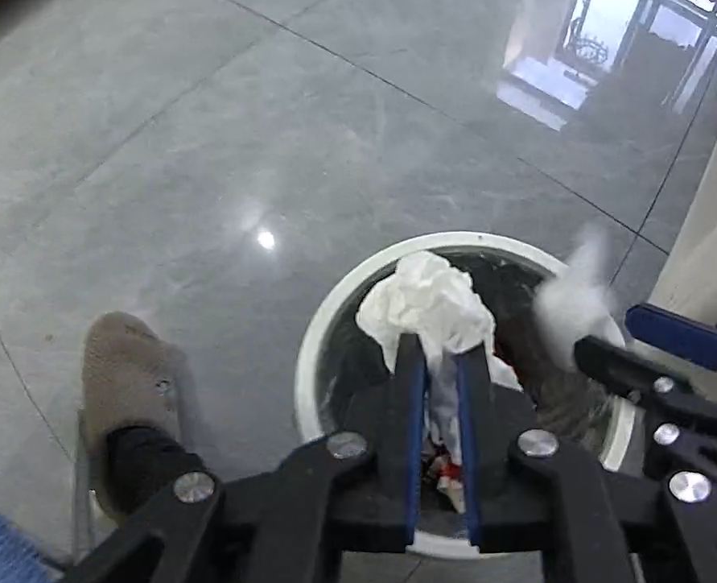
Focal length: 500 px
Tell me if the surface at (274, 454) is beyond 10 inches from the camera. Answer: yes
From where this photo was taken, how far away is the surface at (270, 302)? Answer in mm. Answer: 654 millimeters.
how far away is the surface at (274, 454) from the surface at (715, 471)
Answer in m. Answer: Close to 0.528 meters.
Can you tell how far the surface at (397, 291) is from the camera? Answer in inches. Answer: 5.5 inches from the camera.
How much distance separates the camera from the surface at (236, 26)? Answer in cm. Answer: That's 91.1 centimeters.
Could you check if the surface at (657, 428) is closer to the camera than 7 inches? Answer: yes
